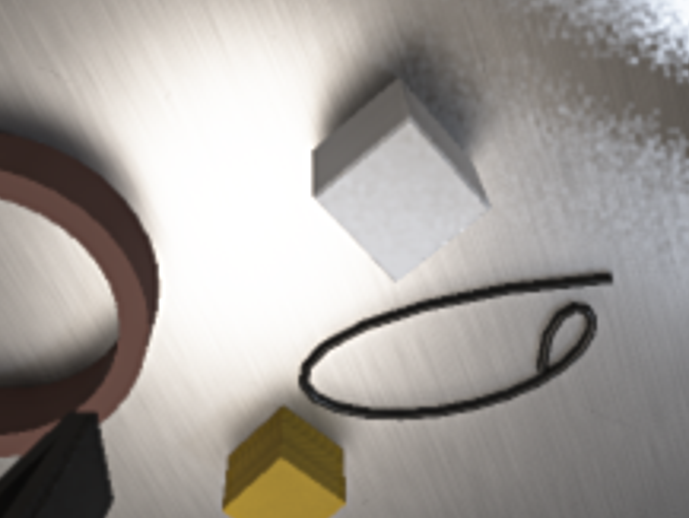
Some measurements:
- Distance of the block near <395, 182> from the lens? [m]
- Around 0.247 m
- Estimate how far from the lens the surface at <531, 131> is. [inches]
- Around 11.0 in
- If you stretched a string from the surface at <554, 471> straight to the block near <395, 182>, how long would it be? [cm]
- Around 14.2 cm
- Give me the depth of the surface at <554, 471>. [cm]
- Around 33.5 cm
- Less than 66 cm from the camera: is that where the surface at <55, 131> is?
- Yep
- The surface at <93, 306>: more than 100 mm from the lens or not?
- Yep
